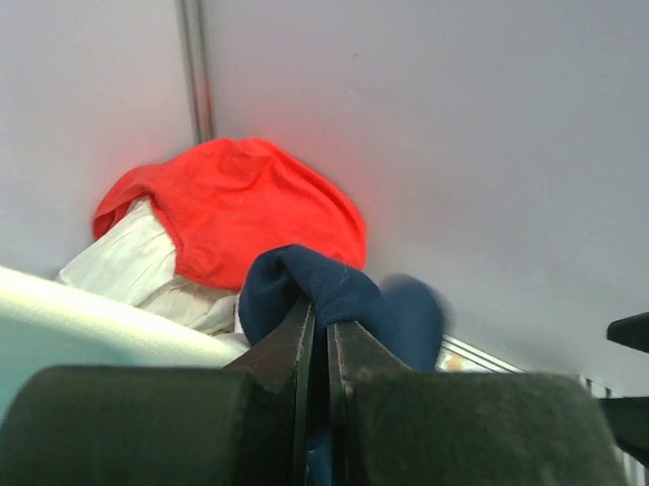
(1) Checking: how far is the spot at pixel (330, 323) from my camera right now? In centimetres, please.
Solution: 10.9
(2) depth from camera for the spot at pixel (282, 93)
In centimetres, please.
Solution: 58.7
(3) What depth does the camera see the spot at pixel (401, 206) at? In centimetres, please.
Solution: 61.1
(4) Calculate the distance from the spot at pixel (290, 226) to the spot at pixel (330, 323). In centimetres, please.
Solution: 47.7
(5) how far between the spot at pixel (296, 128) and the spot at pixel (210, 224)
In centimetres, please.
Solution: 20.2
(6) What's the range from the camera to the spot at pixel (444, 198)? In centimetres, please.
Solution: 56.8
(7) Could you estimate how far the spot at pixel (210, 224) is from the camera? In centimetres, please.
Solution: 55.0
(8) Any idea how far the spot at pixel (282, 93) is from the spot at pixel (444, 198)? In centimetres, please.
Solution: 28.6
